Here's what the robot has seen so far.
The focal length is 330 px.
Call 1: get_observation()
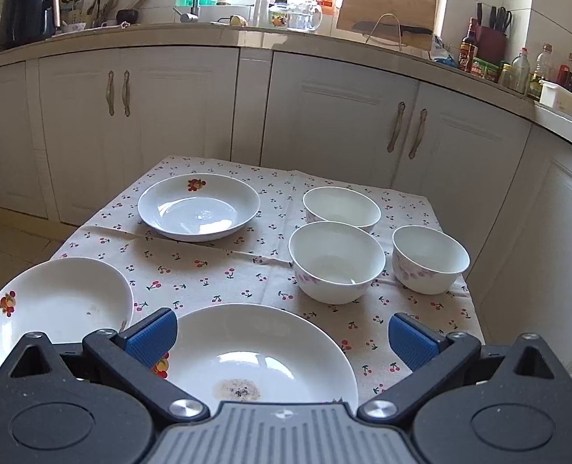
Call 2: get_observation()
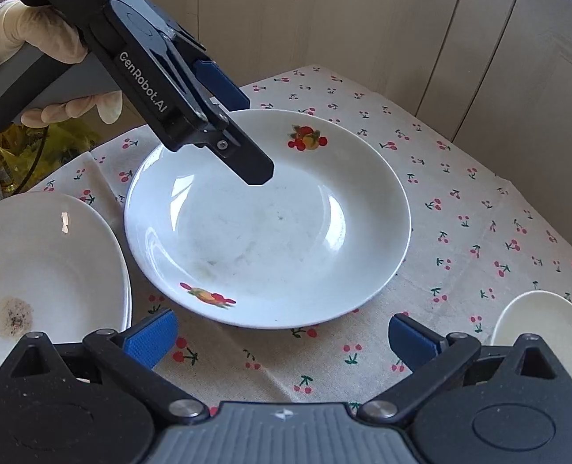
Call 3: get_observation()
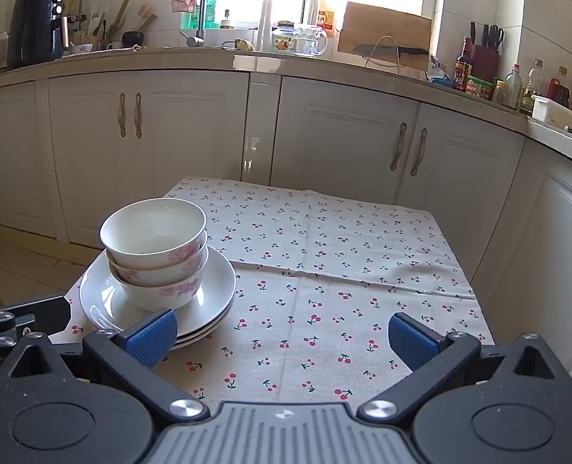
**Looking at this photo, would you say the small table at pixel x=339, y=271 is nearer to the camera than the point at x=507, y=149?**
yes

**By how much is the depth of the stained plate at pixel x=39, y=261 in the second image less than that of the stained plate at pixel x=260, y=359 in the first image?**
11.4 cm

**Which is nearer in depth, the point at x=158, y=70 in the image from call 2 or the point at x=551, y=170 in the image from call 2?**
the point at x=158, y=70 in the image from call 2

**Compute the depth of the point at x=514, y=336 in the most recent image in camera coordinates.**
73.5 cm

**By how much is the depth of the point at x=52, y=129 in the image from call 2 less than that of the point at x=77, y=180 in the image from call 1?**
16.9 cm

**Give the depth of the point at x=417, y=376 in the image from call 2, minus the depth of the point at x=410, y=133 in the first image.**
-72.9 cm

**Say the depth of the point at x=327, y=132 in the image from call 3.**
86.2 cm

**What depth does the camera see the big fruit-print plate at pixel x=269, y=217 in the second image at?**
22.7 cm

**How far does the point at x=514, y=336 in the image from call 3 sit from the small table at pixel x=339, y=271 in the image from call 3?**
67.2 cm

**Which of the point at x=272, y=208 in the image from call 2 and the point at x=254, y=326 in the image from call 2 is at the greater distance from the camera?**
the point at x=272, y=208 in the image from call 2

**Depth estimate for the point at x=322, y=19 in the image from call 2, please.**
57.6 cm

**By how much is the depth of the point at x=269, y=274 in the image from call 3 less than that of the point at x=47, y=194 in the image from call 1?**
61.8 cm

